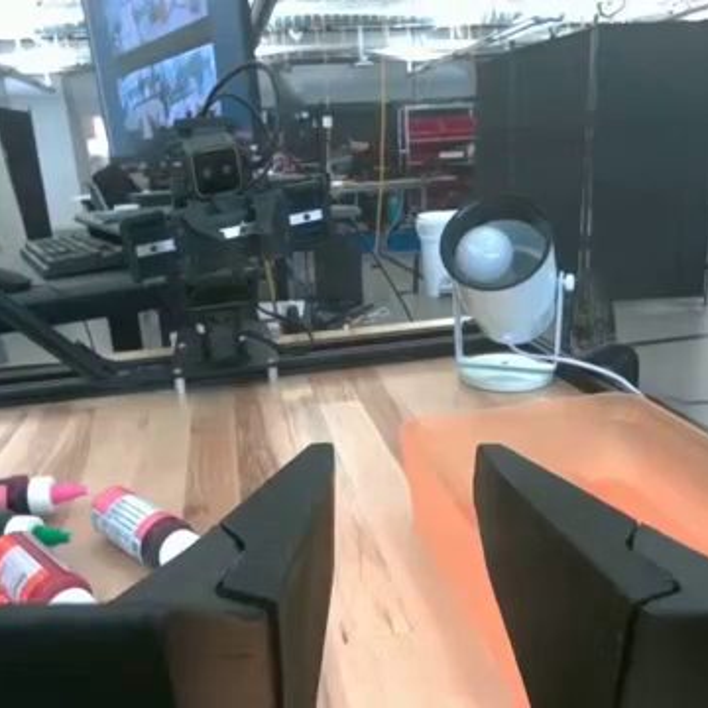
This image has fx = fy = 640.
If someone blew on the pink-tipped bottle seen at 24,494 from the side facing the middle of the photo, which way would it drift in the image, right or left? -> left
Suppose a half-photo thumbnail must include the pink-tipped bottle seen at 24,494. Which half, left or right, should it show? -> left
